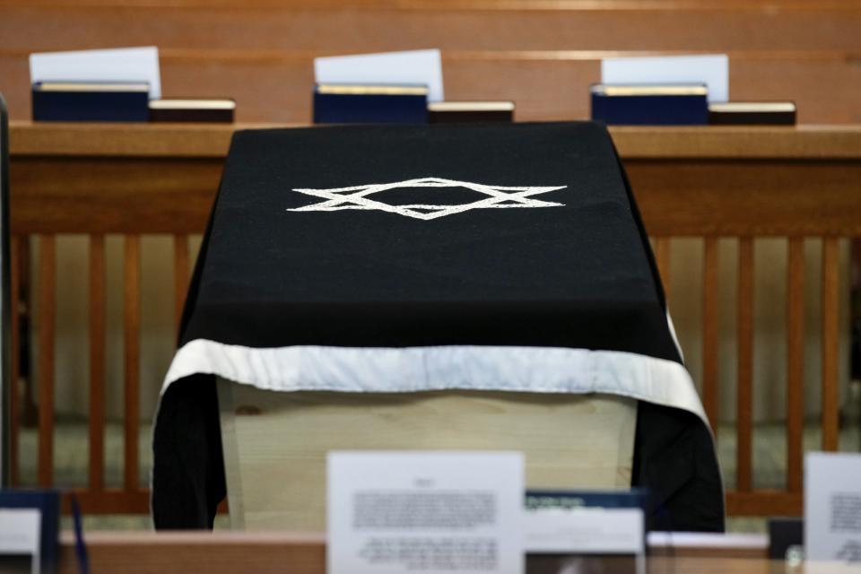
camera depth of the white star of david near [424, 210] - 266 cm
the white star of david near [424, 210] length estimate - 39 cm
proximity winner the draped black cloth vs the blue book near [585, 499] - the blue book
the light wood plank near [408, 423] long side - 51 cm
